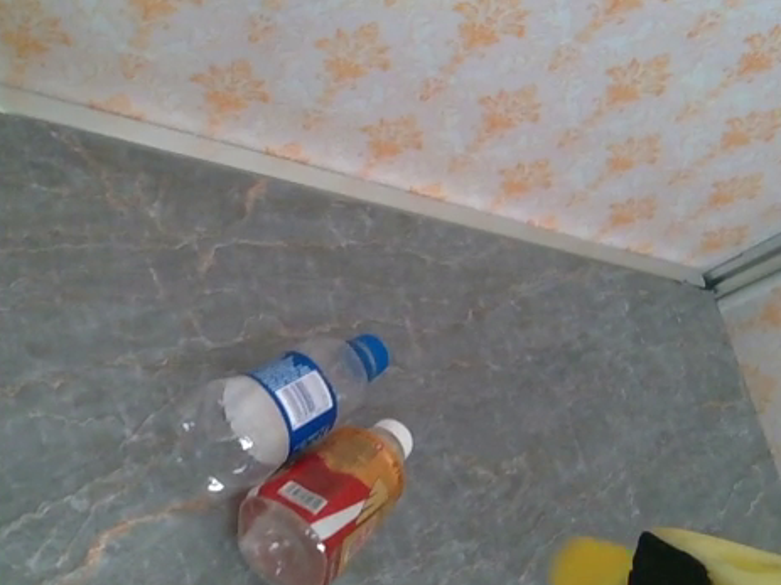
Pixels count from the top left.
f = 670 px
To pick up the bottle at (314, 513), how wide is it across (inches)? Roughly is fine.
approximately 2 inches
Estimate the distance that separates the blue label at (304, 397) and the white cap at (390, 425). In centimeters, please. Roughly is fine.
approximately 8 centimeters
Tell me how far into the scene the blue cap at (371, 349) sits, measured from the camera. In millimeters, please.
approximately 441 millimeters
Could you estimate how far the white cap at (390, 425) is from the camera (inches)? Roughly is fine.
approximately 17 inches
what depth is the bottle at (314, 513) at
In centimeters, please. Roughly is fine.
approximately 34 centimeters
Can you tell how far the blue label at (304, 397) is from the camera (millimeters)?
approximately 382 millimeters
